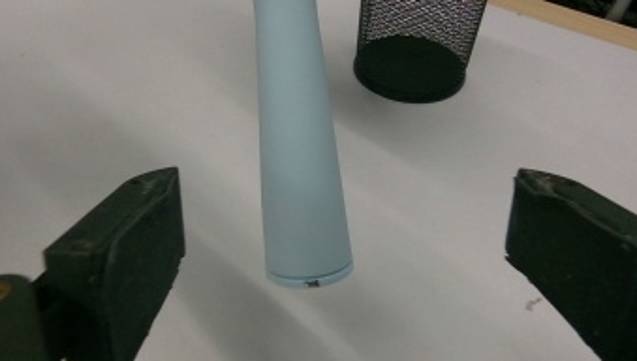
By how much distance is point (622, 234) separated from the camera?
0.224 feet

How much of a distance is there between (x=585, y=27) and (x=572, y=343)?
0.35 metres

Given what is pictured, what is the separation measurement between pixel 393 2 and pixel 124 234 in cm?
21.9

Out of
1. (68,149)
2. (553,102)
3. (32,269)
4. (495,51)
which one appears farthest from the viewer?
(495,51)

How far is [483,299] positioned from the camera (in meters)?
0.19

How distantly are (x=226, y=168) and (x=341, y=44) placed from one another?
0.16m

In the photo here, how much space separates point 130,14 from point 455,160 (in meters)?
0.31

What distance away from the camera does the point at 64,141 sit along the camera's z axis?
0.25m

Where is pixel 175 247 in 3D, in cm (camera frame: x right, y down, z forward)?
(-3.1, 1.4, 8.8)

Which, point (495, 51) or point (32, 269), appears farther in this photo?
point (495, 51)

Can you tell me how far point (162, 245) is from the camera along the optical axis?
8.2 centimetres

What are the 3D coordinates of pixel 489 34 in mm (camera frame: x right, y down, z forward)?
(147, -126, 349)

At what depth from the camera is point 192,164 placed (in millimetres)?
239

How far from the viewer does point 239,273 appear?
0.19 meters

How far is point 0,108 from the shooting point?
271mm

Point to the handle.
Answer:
(301, 126)

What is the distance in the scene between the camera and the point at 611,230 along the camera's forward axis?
0.07 m

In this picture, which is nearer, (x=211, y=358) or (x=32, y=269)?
(x=211, y=358)
